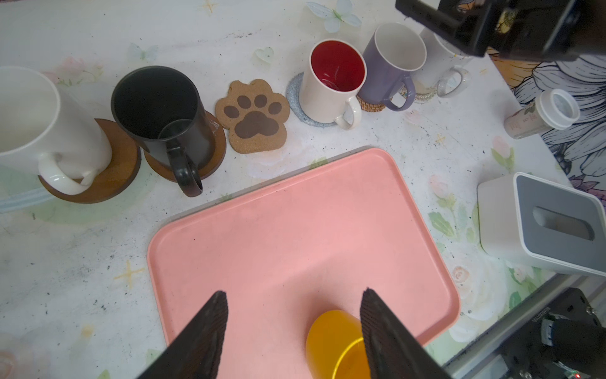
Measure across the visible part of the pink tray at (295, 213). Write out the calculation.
Real size ≈ 38.3 cm
Edge pixels: (163, 331), (430, 235)
Size in the image = √((430 − 163)² + (331 − 235)²) = 284 px
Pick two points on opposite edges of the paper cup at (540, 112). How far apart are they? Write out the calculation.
Real size ≈ 6.3 cm
Edge pixels: (537, 96), (544, 132)
Size in the image = √((544 − 537)² + (132 − 96)²) = 37 px
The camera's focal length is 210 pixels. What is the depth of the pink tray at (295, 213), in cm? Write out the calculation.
Distance from the camera = focal length × real size ÷ size in the image = 210 × 38.3 ÷ 284 = 28.3 cm
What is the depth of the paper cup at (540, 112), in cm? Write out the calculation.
Distance from the camera = focal length × real size ÷ size in the image = 210 × 6.3 ÷ 37 = 35.8 cm
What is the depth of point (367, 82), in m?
0.36
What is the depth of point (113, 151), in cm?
27.9
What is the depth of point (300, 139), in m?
0.35
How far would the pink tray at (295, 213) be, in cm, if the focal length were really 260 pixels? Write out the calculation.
Distance from the camera = focal length × real size ÷ size in the image = 260 × 38.3 ÷ 284 = 35.1 cm
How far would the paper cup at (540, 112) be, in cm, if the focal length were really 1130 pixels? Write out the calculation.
Distance from the camera = focal length × real size ÷ size in the image = 1130 × 6.3 ÷ 37 = 192.4 cm
